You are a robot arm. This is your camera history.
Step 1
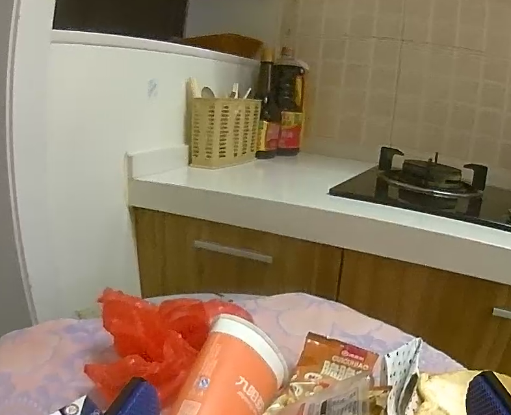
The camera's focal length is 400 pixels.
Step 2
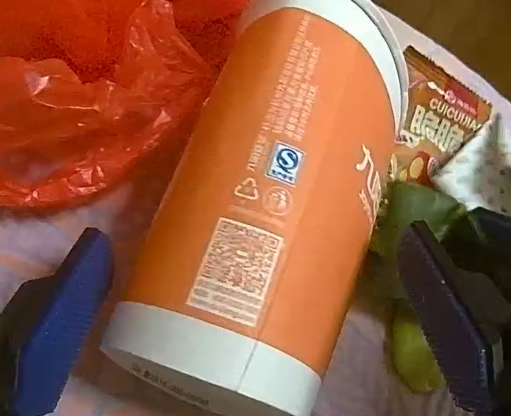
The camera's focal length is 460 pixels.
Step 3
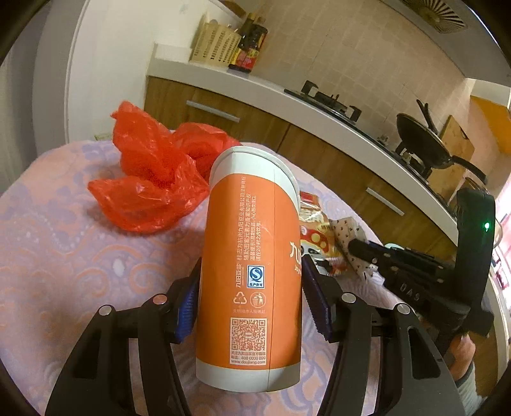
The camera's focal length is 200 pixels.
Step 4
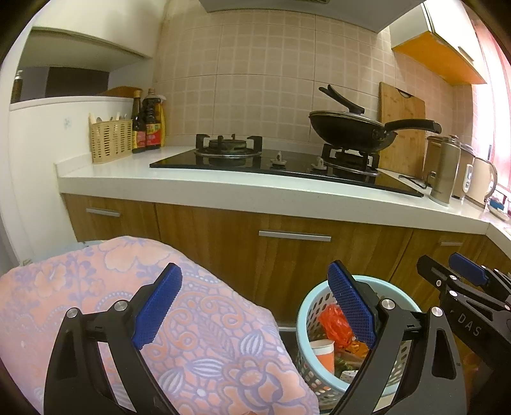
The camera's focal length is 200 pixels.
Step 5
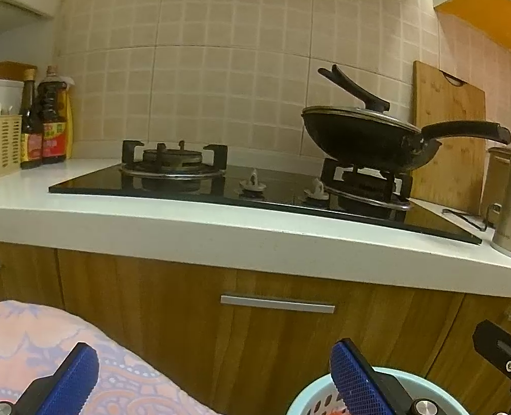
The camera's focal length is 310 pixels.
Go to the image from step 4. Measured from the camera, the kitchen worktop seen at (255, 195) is 0.342 meters away.
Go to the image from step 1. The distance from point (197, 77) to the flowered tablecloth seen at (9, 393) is 0.710 meters.
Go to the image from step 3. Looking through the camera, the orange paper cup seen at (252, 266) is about 0.084 meters away.
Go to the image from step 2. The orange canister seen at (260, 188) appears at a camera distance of 0.101 meters.
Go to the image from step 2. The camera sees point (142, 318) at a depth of 0.092 meters.
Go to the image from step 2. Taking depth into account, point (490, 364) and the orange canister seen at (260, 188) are 0.060 meters apart.
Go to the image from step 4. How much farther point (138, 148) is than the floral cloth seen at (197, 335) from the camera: 0.495 meters.
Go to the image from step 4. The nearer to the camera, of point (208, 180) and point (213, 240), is point (208, 180).
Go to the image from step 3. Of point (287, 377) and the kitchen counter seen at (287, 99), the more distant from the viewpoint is the kitchen counter seen at (287, 99).
